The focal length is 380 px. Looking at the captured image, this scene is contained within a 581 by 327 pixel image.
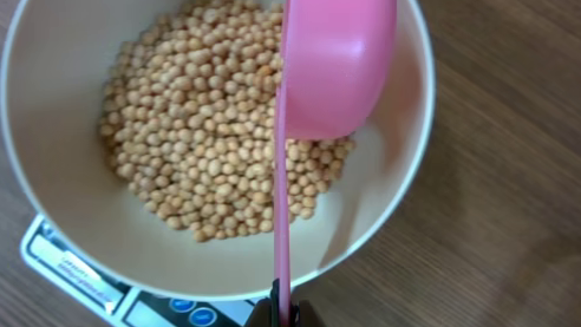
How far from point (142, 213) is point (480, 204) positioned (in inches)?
7.95

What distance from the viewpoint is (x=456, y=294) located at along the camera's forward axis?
237 mm

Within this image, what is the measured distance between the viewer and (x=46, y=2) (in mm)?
158

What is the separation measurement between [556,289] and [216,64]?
245 millimetres

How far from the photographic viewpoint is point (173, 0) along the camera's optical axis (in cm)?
20.1

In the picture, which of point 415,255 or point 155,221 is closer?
point 155,221

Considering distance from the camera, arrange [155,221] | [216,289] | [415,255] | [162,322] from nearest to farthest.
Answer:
[216,289], [155,221], [162,322], [415,255]

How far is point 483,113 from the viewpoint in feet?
0.823

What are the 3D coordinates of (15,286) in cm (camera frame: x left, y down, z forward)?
(17.5, 7.8, 23.7)

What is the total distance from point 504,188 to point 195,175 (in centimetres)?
19.3

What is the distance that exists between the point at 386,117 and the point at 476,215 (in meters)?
0.113

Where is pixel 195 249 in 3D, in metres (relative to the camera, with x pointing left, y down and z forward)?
(0.045, 0.041, 0.181)

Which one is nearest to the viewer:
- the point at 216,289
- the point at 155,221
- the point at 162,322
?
the point at 216,289

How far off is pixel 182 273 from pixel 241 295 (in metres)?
0.032

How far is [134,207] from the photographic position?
0.186 meters

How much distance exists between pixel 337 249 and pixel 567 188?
7.43 inches

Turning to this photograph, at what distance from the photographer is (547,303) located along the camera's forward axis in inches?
9.28

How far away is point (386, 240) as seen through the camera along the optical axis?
24.1 cm

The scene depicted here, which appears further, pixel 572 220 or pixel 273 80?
pixel 572 220

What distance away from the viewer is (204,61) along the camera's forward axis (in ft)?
0.624

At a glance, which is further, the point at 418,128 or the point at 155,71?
the point at 155,71

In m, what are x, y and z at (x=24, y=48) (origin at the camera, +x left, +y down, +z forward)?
(0.107, -0.046, 0.153)

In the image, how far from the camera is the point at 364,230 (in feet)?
0.469
